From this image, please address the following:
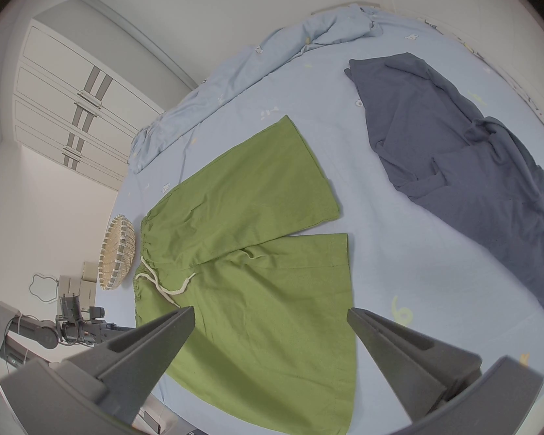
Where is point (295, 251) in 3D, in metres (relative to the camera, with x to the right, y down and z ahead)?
(0.030, 0.044, 0.217)

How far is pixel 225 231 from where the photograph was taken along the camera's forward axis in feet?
0.84

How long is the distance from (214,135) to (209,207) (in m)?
0.27

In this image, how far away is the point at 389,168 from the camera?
0.658 ft

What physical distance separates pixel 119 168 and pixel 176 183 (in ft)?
5.61

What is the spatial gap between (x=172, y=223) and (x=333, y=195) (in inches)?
13.50

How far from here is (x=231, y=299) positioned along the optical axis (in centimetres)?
23.2

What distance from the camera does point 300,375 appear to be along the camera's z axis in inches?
6.12

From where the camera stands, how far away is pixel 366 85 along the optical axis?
26.6 cm

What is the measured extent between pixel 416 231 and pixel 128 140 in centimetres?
187.4

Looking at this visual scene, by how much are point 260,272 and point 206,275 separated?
10.0 cm

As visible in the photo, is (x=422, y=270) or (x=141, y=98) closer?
(x=422, y=270)

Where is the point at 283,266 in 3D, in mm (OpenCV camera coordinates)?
(15, 65, 219)

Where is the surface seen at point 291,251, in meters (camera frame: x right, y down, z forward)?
(0.026, 0.045, 0.220)

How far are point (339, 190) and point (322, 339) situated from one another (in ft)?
0.63

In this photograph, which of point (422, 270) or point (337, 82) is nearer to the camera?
point (422, 270)

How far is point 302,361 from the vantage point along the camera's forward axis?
162 mm

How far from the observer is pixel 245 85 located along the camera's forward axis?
0.50 meters

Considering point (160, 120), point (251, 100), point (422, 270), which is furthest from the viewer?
point (160, 120)

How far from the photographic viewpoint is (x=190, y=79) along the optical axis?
1.20 metres

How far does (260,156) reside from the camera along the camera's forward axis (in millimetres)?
323

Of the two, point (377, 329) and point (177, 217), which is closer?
point (377, 329)

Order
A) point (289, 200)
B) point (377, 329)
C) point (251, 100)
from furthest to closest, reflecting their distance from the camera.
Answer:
point (251, 100)
point (289, 200)
point (377, 329)
